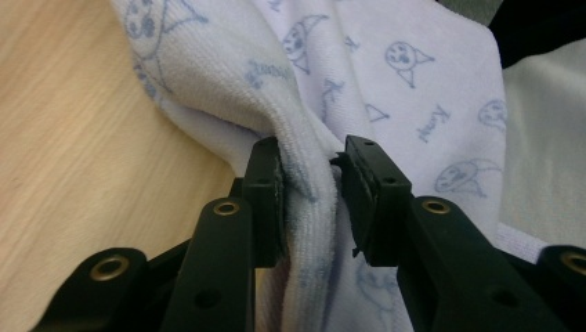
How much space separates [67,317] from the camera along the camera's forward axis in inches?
1.87

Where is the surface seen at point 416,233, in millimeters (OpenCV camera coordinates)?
(28, 15, 68)

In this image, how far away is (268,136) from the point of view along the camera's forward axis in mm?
104

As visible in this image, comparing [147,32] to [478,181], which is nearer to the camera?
[147,32]

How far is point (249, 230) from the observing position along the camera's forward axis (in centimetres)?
6.5

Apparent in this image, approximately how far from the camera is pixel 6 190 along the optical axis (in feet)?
0.361

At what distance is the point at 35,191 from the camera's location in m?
0.111

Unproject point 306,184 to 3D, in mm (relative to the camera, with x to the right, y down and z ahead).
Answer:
(4, 6, 92)

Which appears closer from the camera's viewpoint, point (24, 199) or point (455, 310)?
point (455, 310)

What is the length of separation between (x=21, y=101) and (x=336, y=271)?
0.143 meters

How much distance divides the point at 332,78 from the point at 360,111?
0.75 inches

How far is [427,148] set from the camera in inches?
5.44

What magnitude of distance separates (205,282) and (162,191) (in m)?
0.079

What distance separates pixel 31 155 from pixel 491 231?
18.5 cm

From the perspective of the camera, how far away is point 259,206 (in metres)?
0.076

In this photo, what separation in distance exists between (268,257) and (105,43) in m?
0.130

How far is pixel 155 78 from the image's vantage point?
4.10 inches

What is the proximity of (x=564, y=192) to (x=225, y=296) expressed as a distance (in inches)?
7.26

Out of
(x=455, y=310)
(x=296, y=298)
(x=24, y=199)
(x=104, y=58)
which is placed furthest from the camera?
(x=104, y=58)

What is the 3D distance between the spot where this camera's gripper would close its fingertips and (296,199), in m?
0.022

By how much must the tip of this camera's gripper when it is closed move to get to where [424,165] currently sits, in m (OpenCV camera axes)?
(0.049, -0.002, 0.023)

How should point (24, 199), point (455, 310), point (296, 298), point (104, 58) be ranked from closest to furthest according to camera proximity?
point (455, 310)
point (296, 298)
point (24, 199)
point (104, 58)

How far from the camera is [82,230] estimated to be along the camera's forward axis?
0.360ft

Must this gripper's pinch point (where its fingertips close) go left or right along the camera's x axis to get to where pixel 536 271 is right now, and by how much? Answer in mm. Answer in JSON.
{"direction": "right", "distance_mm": 41}

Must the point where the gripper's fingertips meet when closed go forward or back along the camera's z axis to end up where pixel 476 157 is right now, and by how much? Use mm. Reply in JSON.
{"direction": "forward", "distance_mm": 24}

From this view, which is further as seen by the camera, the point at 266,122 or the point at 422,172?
the point at 422,172

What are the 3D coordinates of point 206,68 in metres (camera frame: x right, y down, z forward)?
(-0.027, -0.031, 0.094)
